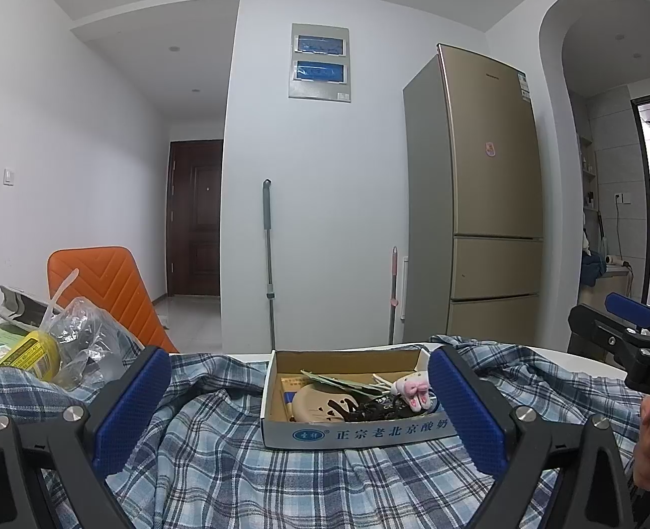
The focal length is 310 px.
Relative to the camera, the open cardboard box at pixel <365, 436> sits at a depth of 0.9 feet.
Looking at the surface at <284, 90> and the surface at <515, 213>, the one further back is the surface at <284, 90>.
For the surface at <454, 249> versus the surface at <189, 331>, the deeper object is the surface at <189, 331>.
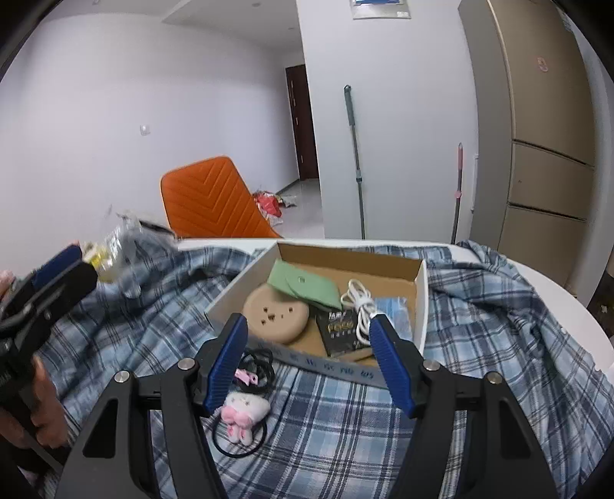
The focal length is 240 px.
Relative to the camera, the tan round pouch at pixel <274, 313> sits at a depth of 0.9 feet.
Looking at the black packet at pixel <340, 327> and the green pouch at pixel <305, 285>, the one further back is the green pouch.
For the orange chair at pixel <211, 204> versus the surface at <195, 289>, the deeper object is the orange chair at pixel <211, 204>.
